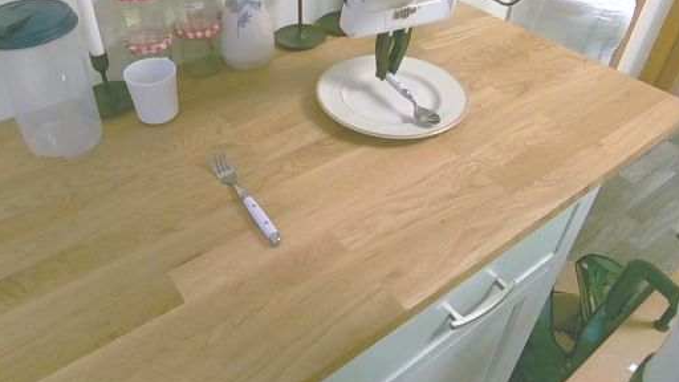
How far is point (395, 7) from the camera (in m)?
0.803
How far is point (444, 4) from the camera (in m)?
0.843
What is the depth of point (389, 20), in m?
0.812
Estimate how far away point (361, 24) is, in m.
0.792
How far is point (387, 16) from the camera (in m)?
0.806
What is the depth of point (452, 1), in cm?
84.3
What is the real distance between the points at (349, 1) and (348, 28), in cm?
4.0
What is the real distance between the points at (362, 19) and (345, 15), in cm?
2.7
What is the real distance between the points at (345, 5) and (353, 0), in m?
0.021
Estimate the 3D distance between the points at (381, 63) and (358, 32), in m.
0.104
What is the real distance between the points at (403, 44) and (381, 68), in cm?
5.5
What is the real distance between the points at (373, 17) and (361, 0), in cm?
4.1
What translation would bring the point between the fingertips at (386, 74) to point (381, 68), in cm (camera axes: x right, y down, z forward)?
-1.2, -1.0, -1.6
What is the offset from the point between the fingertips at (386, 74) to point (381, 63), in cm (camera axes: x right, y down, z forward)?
-1.3, -1.8, -2.3
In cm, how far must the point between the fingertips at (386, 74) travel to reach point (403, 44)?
6.5
